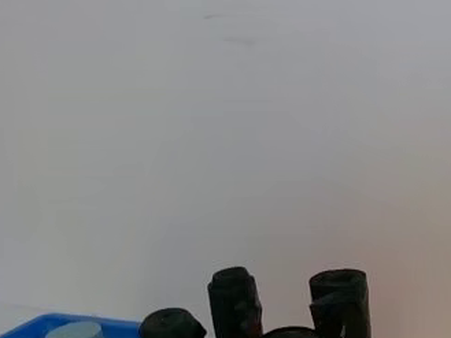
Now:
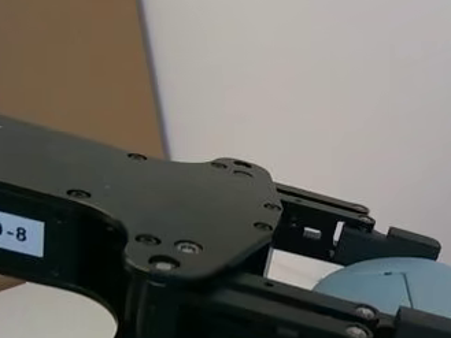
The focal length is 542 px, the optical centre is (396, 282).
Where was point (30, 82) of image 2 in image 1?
out of view
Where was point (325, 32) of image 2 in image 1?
[51, 90]
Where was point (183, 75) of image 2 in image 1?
out of view
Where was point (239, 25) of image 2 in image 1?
out of view
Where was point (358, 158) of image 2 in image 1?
[101, 194]
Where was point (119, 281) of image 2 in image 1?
out of view
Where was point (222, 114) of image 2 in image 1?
out of view
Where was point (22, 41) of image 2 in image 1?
out of view
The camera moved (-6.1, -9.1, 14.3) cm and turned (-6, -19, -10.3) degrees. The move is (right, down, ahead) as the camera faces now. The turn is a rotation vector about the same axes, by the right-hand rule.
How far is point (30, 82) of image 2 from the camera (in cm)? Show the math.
Same point in image 1: out of view, so can't triangulate
Depth by eye: about 64.6 cm
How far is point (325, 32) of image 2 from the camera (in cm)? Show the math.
Same point in image 1: (51, 90)
Lens distortion: too large to triangulate
Depth by eye: about 54.5 cm
